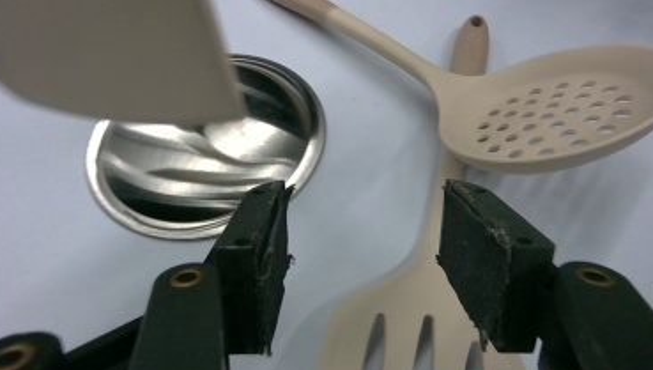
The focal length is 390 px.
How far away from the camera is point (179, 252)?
20.4cm

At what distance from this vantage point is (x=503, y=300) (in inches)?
2.87

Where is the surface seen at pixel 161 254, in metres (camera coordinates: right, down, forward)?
(-0.087, 0.036, 0.204)

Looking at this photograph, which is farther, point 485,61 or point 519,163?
point 485,61

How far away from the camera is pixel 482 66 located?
0.838 ft

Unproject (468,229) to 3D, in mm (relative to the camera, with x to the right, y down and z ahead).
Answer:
(32, 10, 87)

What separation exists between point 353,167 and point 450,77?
82mm

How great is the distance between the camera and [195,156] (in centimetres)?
23.0

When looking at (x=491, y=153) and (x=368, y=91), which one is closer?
(x=491, y=153)

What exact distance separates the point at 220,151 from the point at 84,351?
0.588ft

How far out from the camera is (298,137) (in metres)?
0.240

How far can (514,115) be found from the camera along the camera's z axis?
0.639 ft

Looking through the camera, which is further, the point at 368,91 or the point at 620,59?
the point at 368,91

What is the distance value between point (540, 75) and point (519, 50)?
0.293ft

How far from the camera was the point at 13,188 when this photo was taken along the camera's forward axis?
0.760 feet

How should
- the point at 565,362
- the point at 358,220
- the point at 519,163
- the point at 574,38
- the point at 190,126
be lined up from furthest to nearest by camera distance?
the point at 574,38 > the point at 190,126 > the point at 358,220 > the point at 519,163 > the point at 565,362

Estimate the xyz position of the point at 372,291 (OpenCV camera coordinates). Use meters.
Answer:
(0.023, 0.052, 0.188)

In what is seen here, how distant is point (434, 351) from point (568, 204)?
0.114 meters

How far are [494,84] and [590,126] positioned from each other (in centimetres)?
7.2

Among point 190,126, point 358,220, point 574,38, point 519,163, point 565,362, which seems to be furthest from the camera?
point 574,38

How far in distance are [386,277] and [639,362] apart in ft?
0.479

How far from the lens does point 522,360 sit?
0.548 feet

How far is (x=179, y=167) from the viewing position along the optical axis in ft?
0.745
